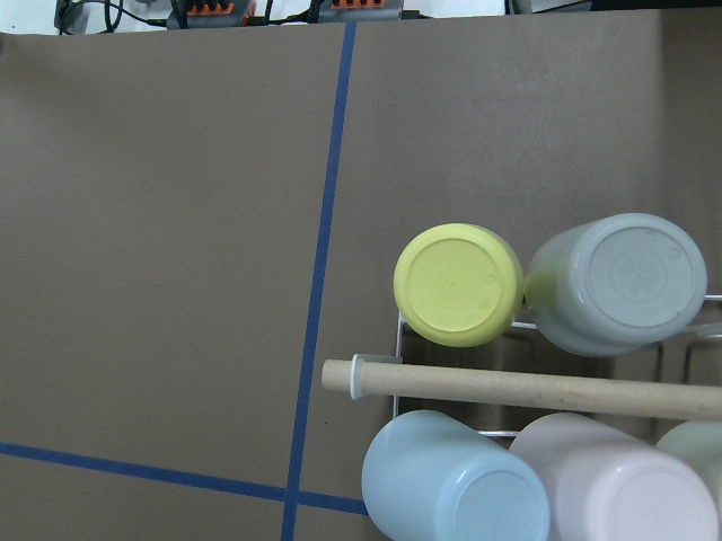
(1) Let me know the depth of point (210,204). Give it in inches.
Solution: About 17.9 inches.
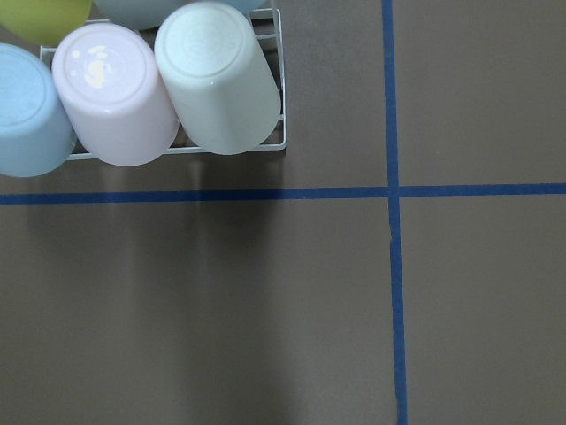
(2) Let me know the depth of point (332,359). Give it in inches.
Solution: About 14.3 inches.
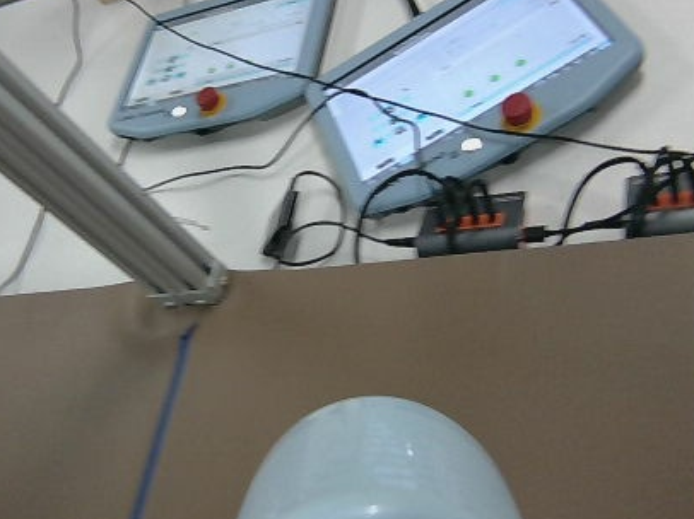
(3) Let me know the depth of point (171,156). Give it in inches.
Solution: About 38.2 inches.
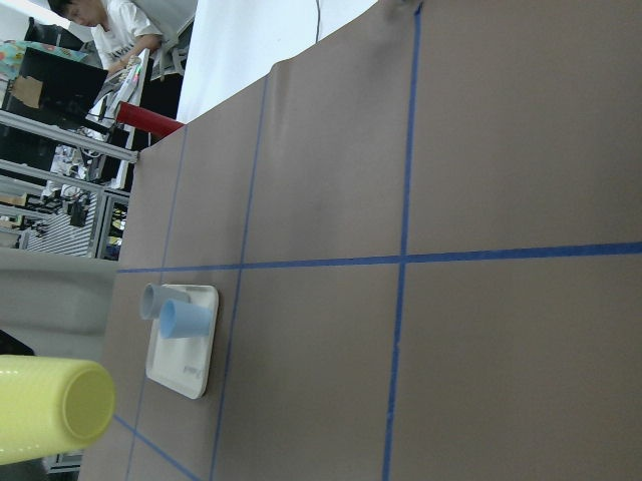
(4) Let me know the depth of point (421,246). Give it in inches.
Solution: About 21.7 inches.
